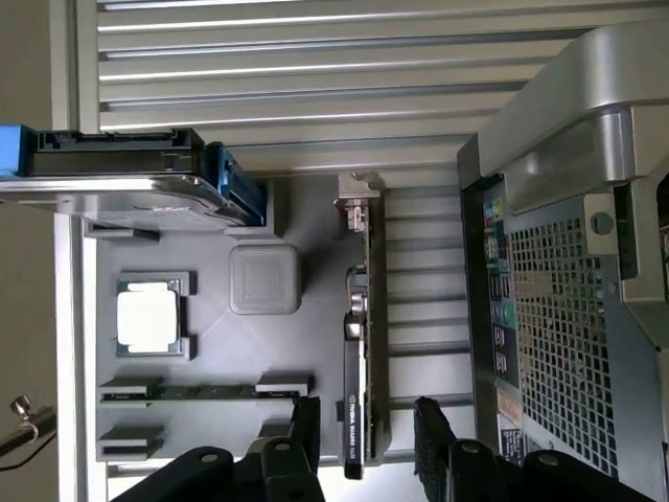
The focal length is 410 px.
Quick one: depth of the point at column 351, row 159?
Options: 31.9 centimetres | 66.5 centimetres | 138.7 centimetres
31.9 centimetres
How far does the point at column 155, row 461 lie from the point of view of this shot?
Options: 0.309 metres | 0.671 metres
0.309 metres
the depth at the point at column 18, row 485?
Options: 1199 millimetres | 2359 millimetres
1199 millimetres
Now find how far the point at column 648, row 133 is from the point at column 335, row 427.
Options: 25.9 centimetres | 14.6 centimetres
25.9 centimetres
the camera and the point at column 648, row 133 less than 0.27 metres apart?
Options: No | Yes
Yes
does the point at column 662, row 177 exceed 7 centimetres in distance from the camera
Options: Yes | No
Yes
